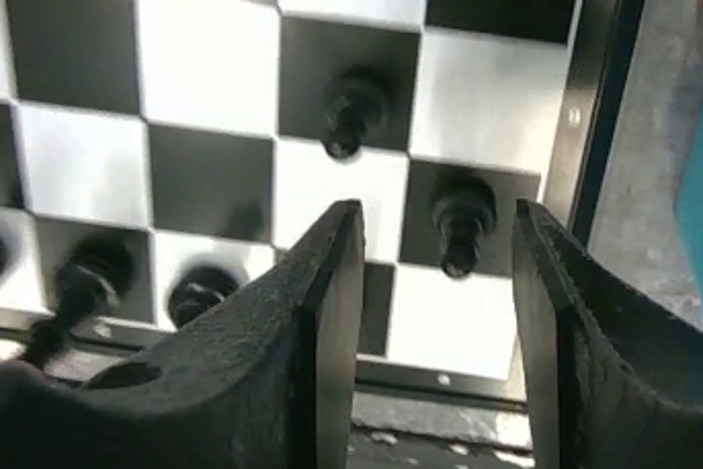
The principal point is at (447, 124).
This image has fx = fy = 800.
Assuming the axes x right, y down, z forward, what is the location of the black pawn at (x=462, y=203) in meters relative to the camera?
[0.003, 0.019, 0.187]
